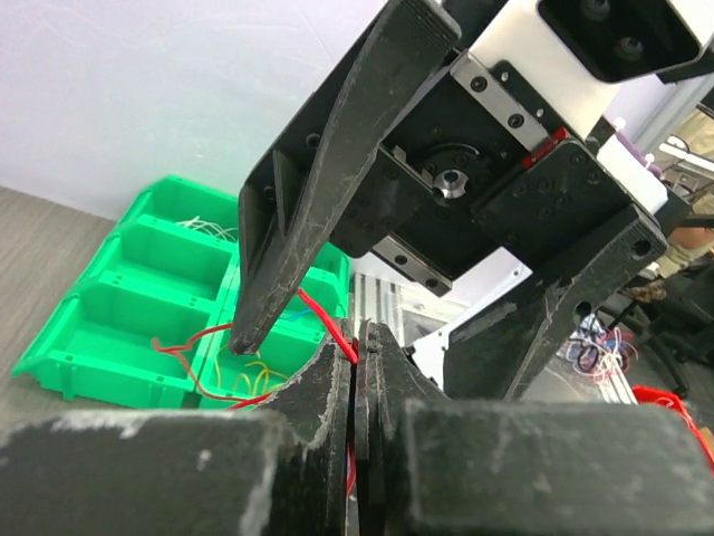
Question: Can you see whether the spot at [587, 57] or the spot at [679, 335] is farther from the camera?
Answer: The spot at [679, 335]

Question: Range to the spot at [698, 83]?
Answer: 24.8 in

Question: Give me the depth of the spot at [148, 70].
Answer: 26.0 in

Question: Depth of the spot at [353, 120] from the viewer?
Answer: 5.9 in

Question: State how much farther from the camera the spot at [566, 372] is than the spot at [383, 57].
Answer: 29.9 in

